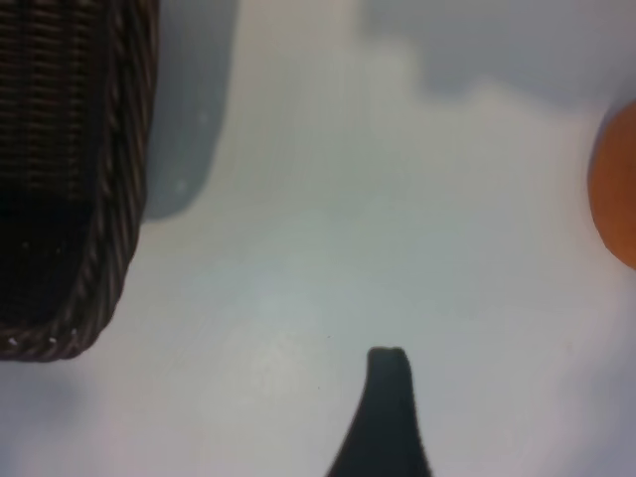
Given 12 cm, is the spot at [399, 297] nearer the camera than that? -> Nope
How far apart are the spot at [232, 145] and the spot at [330, 384] in real space, point to point? -> 12 cm
What's the range from the camera to the spot at [467, 325]? -> 23 cm
Distance of the spot at [289, 84] from the lens? -> 23 cm
Guess how far the spot at [448, 310] is from the lens. -> 23 cm
